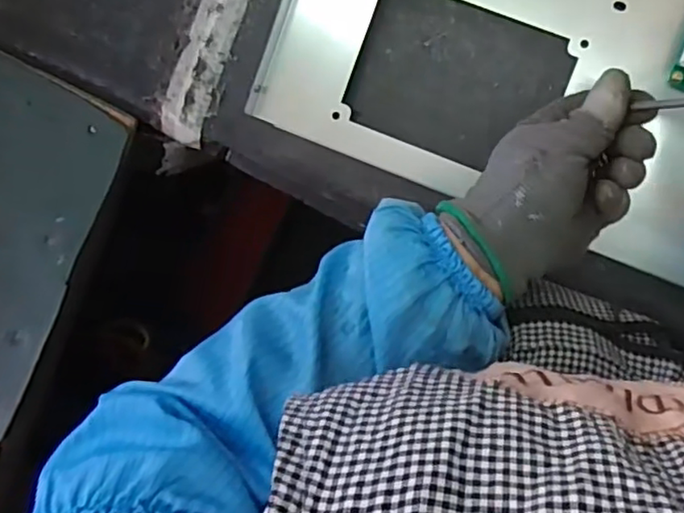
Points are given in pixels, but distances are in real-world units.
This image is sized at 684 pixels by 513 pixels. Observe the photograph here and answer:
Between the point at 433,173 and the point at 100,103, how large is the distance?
0.937 ft

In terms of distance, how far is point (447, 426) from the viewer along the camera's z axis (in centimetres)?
21.3

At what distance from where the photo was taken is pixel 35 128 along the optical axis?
0.56 meters

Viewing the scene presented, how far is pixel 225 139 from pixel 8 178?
0.21 meters

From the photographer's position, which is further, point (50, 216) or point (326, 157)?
point (50, 216)

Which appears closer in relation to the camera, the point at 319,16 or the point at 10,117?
the point at 319,16

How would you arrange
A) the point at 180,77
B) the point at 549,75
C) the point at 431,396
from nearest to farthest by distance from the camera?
the point at 431,396 < the point at 549,75 < the point at 180,77

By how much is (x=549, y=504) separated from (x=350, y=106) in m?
0.33

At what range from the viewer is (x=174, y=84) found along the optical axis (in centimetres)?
50.6

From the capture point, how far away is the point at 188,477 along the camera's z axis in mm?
292

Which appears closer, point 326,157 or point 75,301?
point 326,157

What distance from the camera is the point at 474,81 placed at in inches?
17.23

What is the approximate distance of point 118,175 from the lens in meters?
0.55

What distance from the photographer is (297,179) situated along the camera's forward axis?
1.616ft

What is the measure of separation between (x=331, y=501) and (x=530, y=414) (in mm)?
73

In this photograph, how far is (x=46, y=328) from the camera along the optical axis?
1.915 feet

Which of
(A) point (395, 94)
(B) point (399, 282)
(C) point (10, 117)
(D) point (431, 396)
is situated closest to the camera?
(D) point (431, 396)

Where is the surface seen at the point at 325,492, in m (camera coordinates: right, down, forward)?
(-0.003, 0.070, 0.206)

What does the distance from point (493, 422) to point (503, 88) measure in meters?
0.29

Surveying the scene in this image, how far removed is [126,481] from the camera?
0.950ft

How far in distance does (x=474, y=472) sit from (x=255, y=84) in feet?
1.11

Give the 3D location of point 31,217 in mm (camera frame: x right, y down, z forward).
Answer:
(-257, -39, 574)

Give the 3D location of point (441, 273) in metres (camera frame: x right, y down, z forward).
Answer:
(0.055, 0.008, 0.328)
